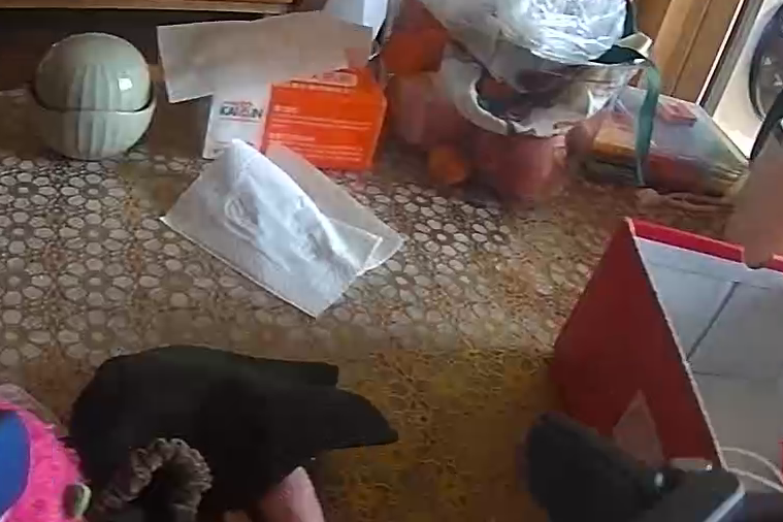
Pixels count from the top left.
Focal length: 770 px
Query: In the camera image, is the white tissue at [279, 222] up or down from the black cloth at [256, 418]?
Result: Up
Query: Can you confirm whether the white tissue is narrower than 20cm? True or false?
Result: True
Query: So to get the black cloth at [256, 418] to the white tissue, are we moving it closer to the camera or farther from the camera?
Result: Farther
